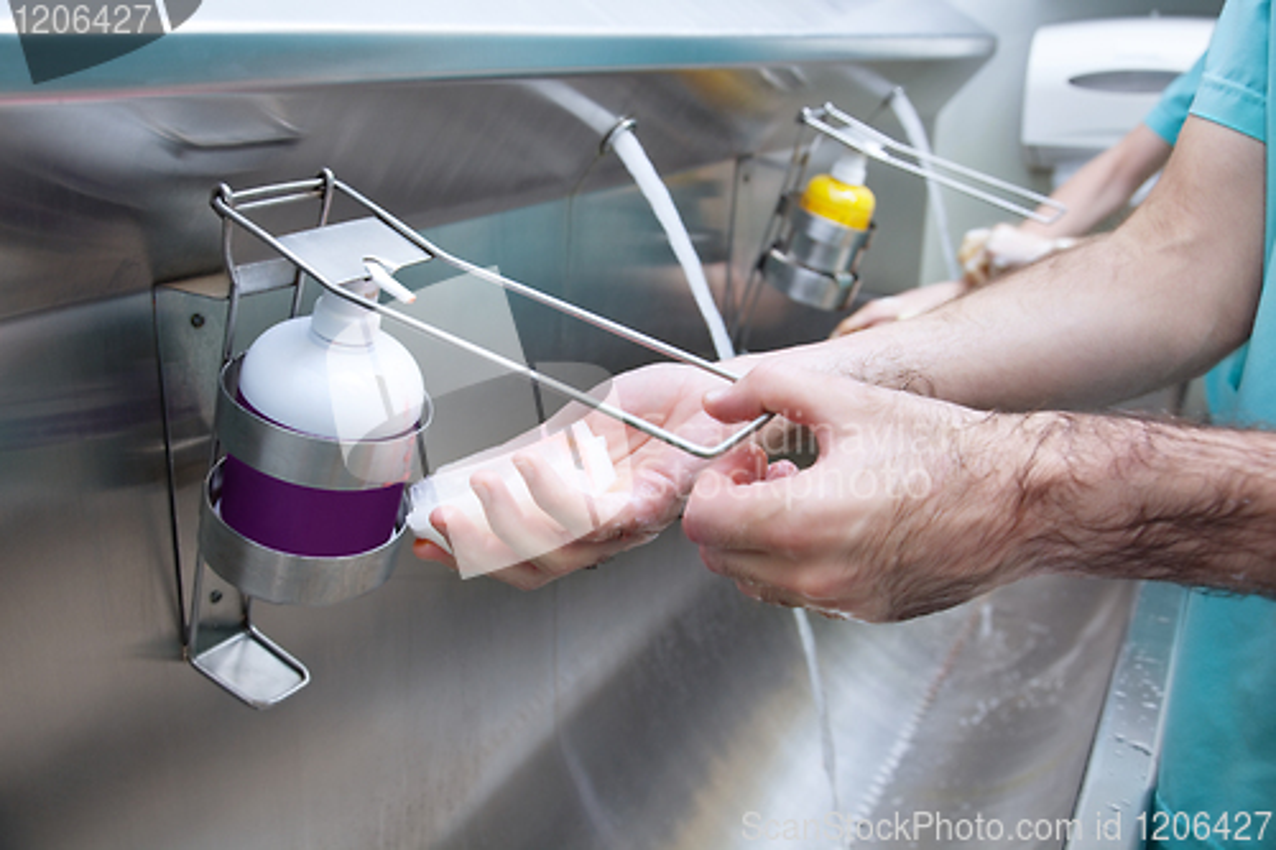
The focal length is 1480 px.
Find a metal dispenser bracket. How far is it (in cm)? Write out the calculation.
Location: (330, 458)
Edge pixels: (202, 672), (427, 243)
Size in the image = √((427 − 202)² + (672 − 243)²) = 484 px
True size ≈ 18.3 cm
Distance from the camera = focal length × true size ÷ size in the image = 1480 × 18.3 ÷ 484 = 56.0 cm
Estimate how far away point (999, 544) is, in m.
0.60
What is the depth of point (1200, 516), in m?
0.62
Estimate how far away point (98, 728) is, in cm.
64.0
